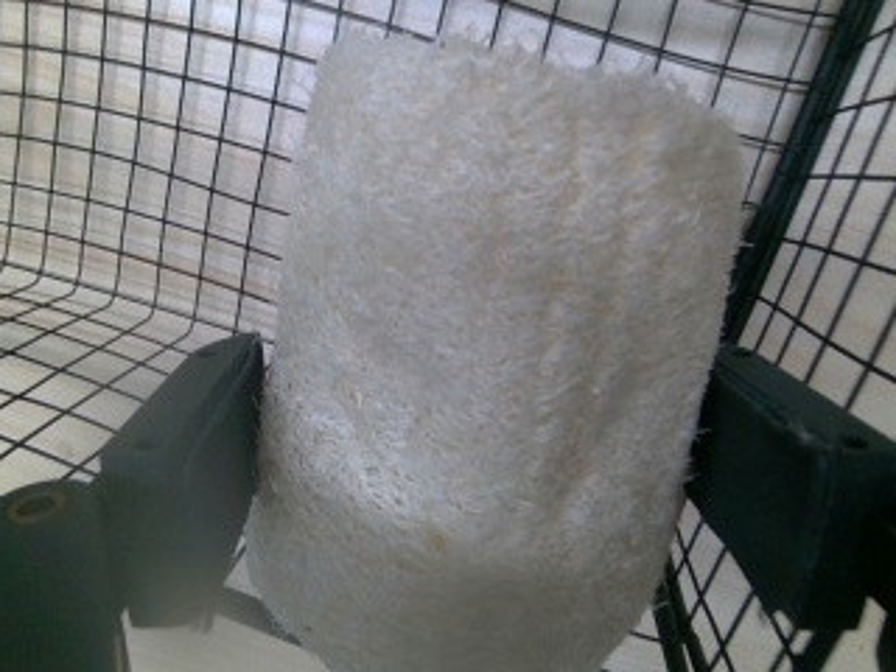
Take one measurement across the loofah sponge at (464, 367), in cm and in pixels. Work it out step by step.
Physical span ≈ 5.4 cm
Edge pixels: (279, 338), (697, 404)
Span in pixels = √((697 - 279)² + (404 - 338)²) = 423 px
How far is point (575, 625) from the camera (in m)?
0.077
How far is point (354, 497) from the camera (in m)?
0.074
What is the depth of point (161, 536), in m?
0.066
